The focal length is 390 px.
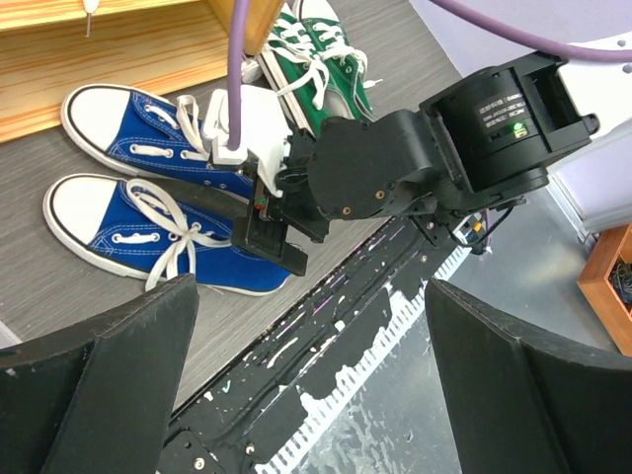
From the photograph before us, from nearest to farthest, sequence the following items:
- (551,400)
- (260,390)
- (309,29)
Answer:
(551,400) < (260,390) < (309,29)

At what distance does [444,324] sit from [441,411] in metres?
0.465

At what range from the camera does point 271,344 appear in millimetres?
447

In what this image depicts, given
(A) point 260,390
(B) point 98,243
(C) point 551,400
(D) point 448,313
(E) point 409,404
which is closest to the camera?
(C) point 551,400

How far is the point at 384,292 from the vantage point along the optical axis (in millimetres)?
535

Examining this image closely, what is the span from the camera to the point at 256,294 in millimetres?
446

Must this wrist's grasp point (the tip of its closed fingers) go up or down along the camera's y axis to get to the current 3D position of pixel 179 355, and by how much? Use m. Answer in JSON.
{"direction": "down", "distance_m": 0.022}

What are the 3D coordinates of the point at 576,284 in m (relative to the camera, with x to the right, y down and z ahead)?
(0.502, 0.090, 0.741)

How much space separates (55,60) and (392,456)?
0.597 meters

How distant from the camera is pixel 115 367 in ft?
0.277

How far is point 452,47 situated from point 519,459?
0.867 meters

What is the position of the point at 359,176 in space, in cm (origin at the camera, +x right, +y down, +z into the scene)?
(2.4, -3.5, 21.8)

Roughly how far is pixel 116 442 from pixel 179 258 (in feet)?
1.012

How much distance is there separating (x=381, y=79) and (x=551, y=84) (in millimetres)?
461

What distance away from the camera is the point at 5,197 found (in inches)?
14.51

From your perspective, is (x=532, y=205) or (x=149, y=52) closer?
(x=149, y=52)

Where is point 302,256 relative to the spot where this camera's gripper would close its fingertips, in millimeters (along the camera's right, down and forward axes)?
(-11, 0, 219)

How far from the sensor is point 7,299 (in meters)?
0.349

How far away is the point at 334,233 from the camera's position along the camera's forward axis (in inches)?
20.75

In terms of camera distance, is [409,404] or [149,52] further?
[409,404]

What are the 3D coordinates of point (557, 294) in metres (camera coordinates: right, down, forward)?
(0.444, 0.104, 0.708)

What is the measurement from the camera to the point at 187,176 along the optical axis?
0.413 meters

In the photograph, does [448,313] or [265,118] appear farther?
[265,118]

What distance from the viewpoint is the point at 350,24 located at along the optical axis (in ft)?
2.150

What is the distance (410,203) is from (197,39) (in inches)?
15.83

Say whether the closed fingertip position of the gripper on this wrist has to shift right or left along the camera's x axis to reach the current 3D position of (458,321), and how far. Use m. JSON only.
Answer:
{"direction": "right", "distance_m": 0.045}

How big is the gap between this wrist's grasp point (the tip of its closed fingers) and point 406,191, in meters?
0.105
